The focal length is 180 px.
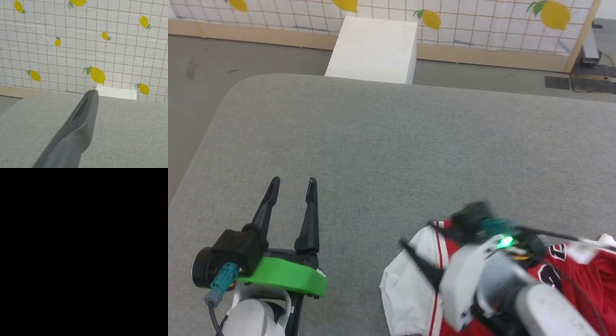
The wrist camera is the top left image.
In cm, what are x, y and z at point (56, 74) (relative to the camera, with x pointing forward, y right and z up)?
(106.1, -14.3, 5.5)

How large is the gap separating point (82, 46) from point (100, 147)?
2.328 feet

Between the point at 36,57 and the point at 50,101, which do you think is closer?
the point at 50,101

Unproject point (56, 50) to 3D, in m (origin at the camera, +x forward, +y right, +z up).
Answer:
(0.998, -0.139, 0.176)

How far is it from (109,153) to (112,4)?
28.27 inches

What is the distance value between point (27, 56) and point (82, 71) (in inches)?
11.76

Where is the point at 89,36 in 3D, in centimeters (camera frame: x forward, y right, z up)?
(92.1, 2.6, 23.5)

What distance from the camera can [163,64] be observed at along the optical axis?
2.880 feet

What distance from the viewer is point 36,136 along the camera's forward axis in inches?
14.07

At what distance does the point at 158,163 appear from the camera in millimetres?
272

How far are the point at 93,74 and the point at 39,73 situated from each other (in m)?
0.301

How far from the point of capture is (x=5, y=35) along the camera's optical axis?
1.030m

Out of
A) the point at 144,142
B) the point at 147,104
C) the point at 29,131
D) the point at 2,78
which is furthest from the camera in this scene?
the point at 2,78

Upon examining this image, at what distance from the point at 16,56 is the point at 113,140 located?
0.886m

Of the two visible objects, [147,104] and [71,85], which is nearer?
[147,104]

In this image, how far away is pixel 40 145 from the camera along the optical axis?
33.4 centimetres

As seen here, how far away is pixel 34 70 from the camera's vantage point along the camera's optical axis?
3.564 ft

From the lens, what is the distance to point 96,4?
2.776 feet

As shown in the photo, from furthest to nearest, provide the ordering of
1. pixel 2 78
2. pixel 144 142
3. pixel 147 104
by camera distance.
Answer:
pixel 2 78 → pixel 147 104 → pixel 144 142

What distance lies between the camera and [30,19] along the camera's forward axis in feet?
3.146

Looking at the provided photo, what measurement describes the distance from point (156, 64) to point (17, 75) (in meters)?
0.772

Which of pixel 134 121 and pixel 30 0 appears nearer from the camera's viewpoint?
pixel 134 121

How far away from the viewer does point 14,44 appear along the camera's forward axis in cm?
104.0
